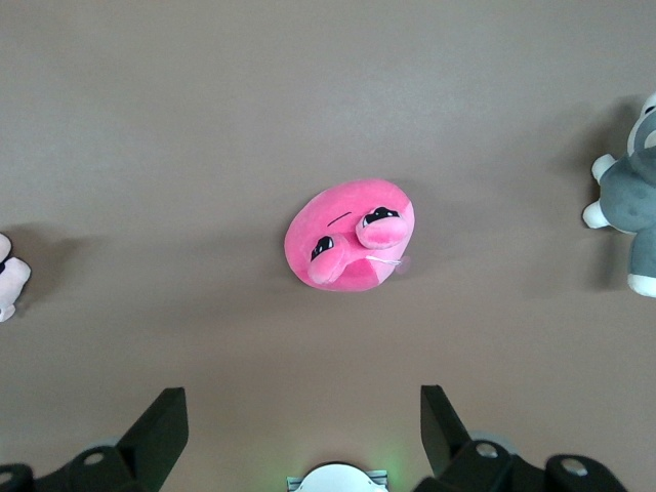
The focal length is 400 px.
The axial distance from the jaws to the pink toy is 30.6cm.
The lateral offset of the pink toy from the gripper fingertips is 3.3cm right.
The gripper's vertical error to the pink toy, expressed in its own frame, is 3.3cm up.
